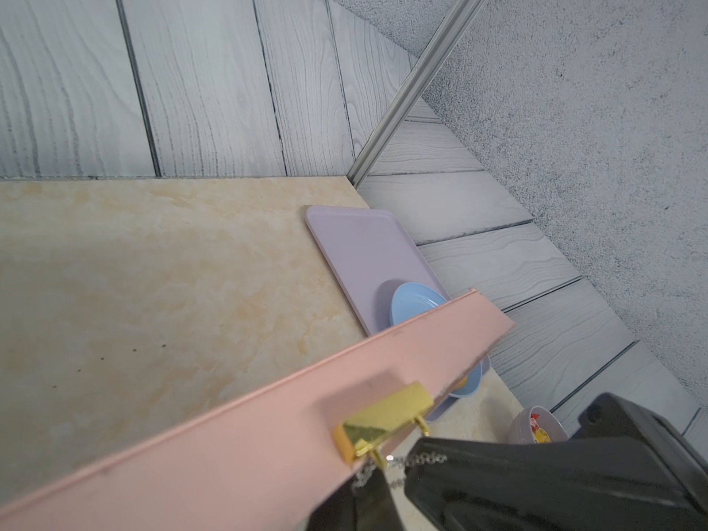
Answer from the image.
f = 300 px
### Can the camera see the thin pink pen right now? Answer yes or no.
no

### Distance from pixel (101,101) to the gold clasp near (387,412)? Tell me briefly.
Roughly 377 millimeters in a straight line.

